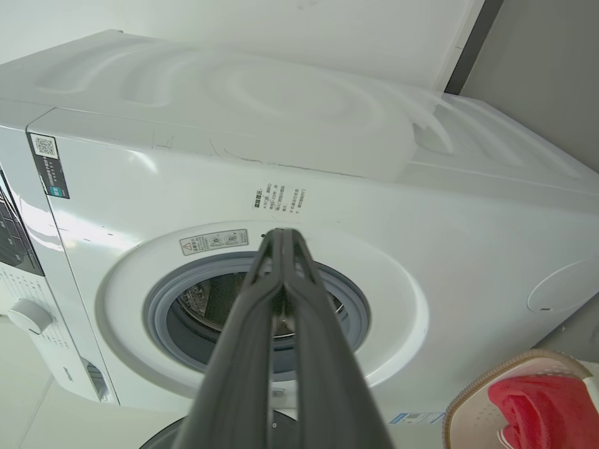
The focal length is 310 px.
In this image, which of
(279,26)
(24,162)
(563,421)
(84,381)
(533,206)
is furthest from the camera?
(279,26)

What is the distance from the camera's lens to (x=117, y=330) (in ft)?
1.500

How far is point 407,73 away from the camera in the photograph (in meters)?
0.811

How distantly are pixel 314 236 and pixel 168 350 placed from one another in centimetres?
34.6

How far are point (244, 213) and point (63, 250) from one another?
0.719ft

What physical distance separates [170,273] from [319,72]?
1.761 feet

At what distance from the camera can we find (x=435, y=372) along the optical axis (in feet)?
1.819

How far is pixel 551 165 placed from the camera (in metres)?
0.460

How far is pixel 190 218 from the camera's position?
309 millimetres

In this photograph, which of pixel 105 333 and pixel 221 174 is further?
pixel 105 333

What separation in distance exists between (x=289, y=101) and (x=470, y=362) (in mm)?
522

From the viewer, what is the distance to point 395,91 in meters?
0.666

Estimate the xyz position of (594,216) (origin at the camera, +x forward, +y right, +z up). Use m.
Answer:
(0.351, 0.330, 0.009)

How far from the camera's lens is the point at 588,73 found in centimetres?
51.3

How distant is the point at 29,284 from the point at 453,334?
60.4 cm

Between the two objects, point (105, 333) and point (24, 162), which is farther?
point (105, 333)

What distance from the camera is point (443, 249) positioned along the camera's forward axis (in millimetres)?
359

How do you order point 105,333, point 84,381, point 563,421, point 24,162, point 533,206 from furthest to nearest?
point 84,381, point 105,333, point 563,421, point 533,206, point 24,162

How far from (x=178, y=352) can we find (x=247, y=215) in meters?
0.334

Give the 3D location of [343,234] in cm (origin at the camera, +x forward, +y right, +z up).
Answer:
(33.6, 4.7, -1.1)

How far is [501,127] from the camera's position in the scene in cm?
59.2

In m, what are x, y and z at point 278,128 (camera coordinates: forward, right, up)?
(0.350, -0.024, 0.111)
